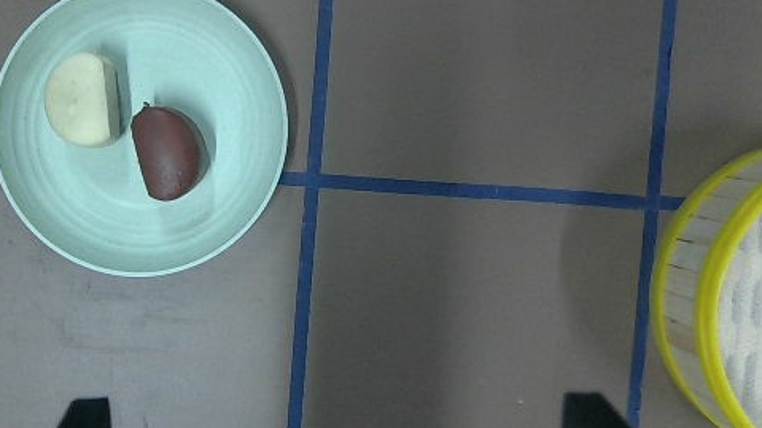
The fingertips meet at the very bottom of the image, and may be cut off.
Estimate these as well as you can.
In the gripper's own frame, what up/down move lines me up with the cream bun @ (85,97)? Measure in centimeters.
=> up: 6cm
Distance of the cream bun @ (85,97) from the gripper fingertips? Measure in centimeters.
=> 36cm
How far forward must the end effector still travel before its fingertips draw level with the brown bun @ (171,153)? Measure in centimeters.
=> 32cm
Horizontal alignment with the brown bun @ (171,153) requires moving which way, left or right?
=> left
